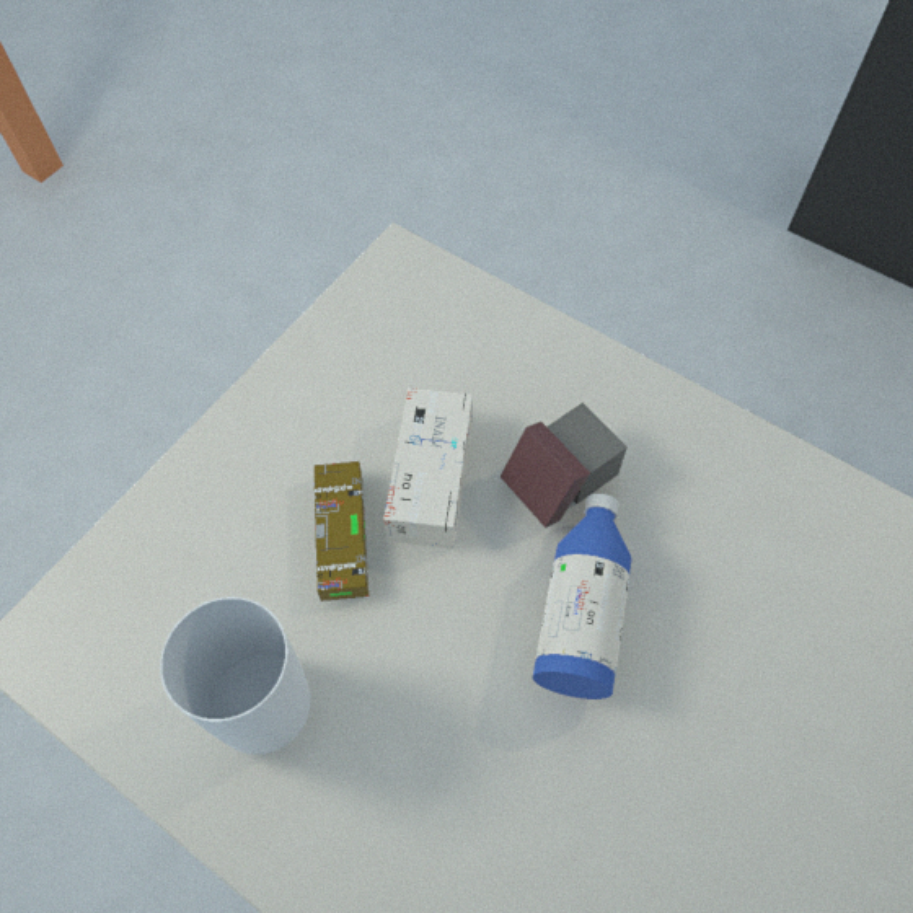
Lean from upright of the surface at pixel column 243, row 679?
90 deg
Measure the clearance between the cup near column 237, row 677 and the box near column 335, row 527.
6 centimetres
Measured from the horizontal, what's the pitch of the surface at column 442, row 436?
0 deg
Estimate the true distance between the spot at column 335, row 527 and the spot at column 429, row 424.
13 centimetres
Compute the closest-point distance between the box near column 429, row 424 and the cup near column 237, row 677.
14 centimetres
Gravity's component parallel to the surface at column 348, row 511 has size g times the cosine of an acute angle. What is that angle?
90 deg
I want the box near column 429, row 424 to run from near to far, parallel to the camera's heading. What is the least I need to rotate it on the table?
8 deg
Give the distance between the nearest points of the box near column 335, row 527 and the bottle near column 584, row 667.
16 centimetres
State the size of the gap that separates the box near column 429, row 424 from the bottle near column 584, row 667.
9 centimetres
